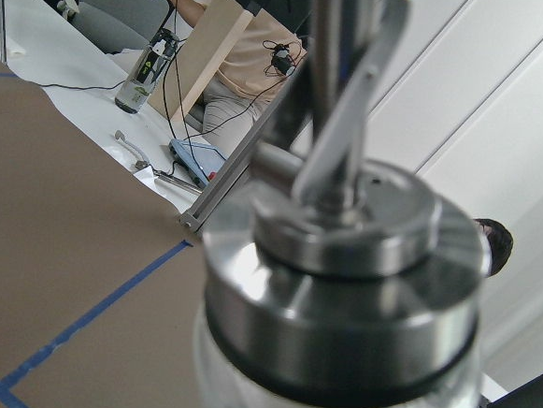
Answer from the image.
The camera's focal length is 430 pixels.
In this image, which is closer: point (433, 120) or point (28, 379)? Reply in plain English.
Answer:
I'd say point (28, 379).
Which is at less depth: point (144, 356) or point (244, 314)? Reply in plain English.
Answer:
Point (244, 314), it seems.
How far is point (230, 90) from where the picture was taken? Reply in plain English.
Answer:
168.0 cm.
Straight-line distance, point (244, 314) to point (257, 157)? Reply in plain English.
Answer:
About 5.5 cm, straight-line.
